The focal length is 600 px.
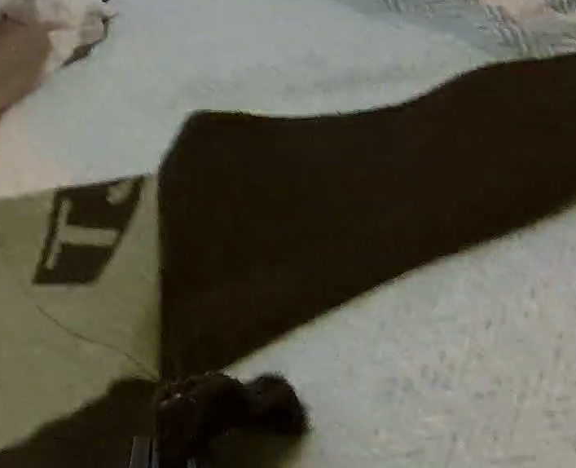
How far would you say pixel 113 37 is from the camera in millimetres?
449

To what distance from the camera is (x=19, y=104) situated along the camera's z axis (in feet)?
1.421

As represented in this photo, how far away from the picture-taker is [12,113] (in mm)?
426

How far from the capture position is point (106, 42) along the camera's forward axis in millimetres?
449

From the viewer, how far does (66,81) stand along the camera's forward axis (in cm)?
42.6
